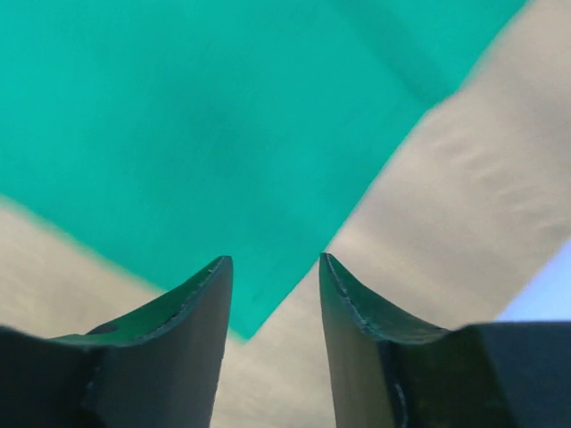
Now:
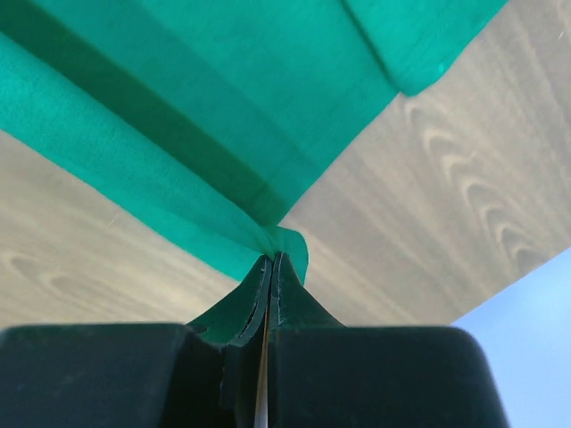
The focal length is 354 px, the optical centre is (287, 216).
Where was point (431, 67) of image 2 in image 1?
[447, 86]
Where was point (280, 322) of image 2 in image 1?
on the gripper
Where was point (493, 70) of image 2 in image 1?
[494, 82]
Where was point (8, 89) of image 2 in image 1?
[179, 143]
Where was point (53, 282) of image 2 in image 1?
hidden
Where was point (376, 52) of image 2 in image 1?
[407, 83]
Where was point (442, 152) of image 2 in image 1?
[472, 147]
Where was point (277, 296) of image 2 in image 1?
on the gripper
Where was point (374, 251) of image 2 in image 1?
[436, 238]
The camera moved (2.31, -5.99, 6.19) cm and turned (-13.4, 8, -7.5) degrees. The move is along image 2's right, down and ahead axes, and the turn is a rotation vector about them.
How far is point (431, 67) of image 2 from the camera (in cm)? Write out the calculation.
In image 1: (447, 86)
Lens distortion: small
Without the rotation = (447, 86) rotated by (13.4, -8, 7.5) degrees = (426, 14)
Parallax in y = 14 - 67 = -53 px
Pixels from centre = 14 - 216 = -202 px
Depth = (focal length * move down - pixels from centre * move ahead) / parallax = (354 * (-5.99) - (-202) * 6.19) / (-53) = (-2120.46 - (-1250.38)) / (-53) = -870.08 / (-53) = 16.4 cm
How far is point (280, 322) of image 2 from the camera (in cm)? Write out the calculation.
In image 1: it moves with the camera, so can't triangulate
Depth by eye ≈ 7.9 cm
